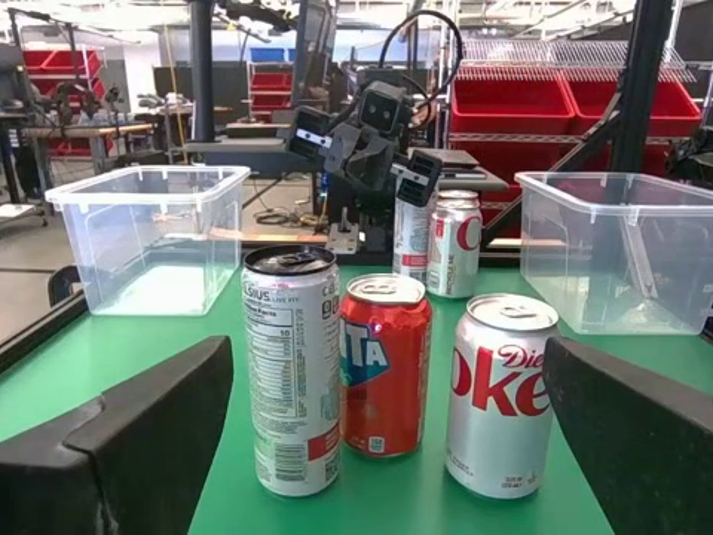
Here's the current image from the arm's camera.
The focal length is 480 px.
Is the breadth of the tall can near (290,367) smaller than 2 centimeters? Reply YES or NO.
NO
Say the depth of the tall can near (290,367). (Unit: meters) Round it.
0.27
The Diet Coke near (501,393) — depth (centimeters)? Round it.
28
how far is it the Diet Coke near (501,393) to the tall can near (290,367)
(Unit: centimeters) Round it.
12
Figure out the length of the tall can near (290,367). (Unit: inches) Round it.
6
